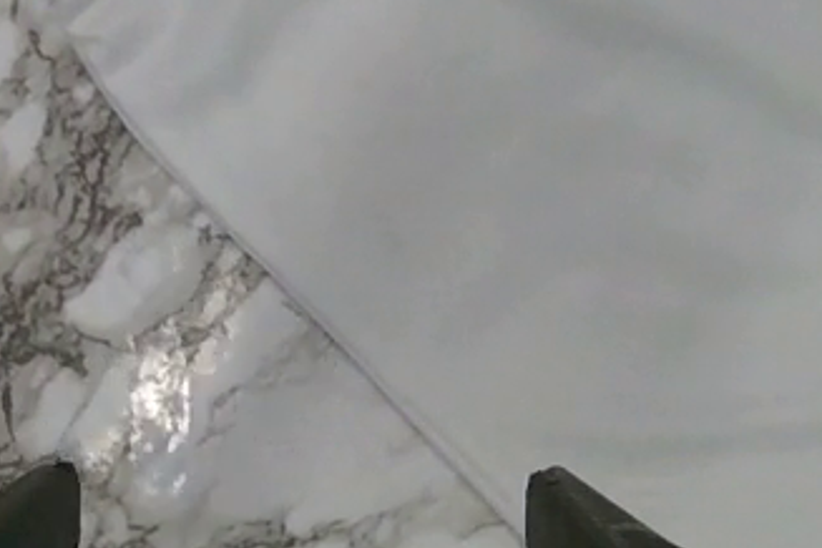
What left-right shift would put the TCP in line with the thin matt cloth garment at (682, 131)?
=> 9.0 centimetres to the right, more or less.
How far forward along the gripper's axis does the thin matt cloth garment sit relative to the gripper's fingertips?
=> 11.5 centimetres forward.
